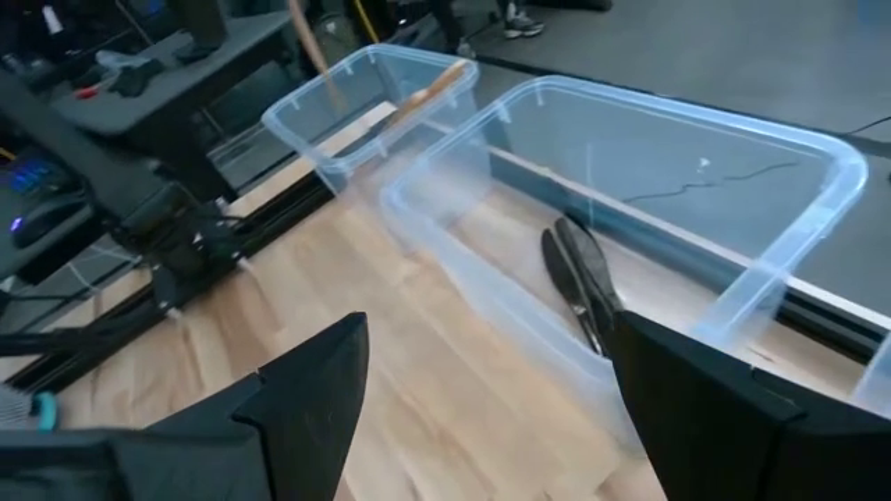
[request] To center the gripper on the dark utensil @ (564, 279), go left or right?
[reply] Right
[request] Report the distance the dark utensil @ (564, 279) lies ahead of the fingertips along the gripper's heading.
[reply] 294 mm
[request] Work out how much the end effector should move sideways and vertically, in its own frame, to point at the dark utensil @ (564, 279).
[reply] Right by 92 mm and down by 118 mm
